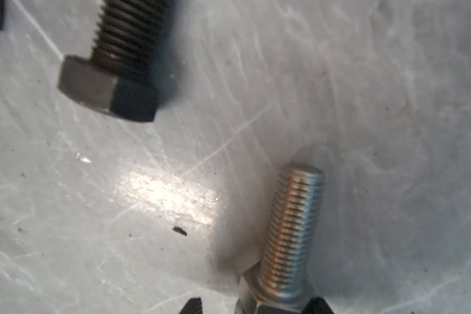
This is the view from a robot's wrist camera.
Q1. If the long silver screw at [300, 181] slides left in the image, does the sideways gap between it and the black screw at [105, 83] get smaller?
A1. Yes.

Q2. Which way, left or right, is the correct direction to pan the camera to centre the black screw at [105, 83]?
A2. Left.

